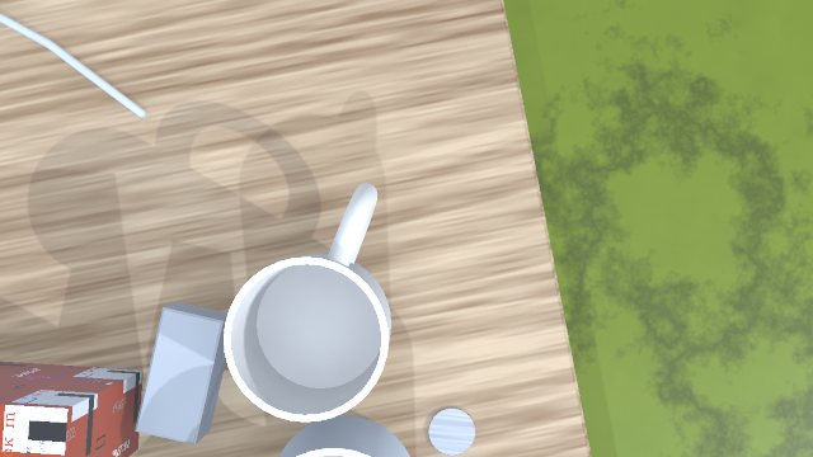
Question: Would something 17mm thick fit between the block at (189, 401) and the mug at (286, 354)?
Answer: nope

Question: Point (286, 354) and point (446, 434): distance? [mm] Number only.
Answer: 87

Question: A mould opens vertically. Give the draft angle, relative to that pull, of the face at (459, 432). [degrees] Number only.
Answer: 90

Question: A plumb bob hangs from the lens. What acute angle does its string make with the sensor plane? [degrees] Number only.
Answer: 90

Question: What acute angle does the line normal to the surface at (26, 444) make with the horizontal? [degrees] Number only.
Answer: 90

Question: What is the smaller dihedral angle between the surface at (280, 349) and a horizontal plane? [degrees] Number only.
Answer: 0

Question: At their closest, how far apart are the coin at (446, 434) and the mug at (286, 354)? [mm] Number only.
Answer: 37

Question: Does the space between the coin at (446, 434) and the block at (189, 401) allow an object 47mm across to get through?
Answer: yep

